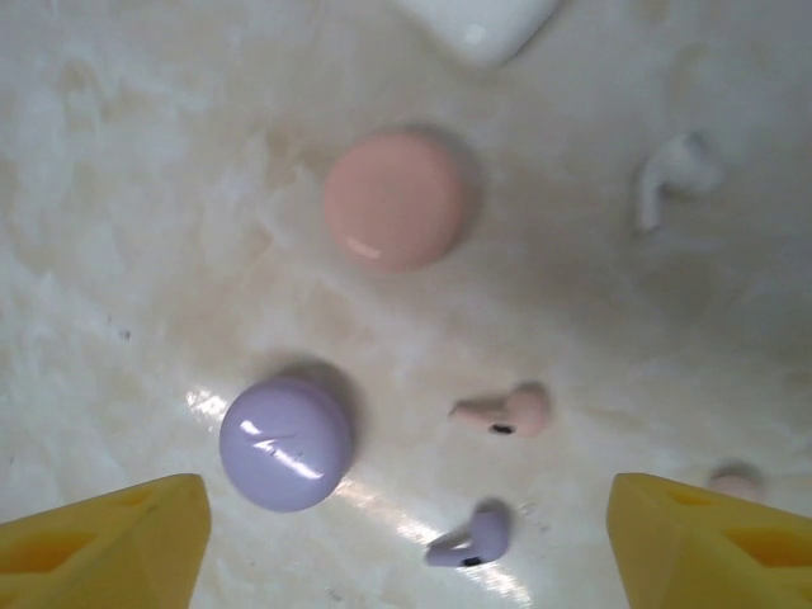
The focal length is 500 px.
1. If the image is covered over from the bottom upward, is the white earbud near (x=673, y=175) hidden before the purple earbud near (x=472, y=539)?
no
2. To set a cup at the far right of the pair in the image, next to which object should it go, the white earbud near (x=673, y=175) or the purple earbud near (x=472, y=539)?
the white earbud
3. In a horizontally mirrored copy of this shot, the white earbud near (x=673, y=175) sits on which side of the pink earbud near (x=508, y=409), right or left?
left
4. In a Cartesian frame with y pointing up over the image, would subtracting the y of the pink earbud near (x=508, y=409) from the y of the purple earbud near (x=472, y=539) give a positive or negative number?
negative
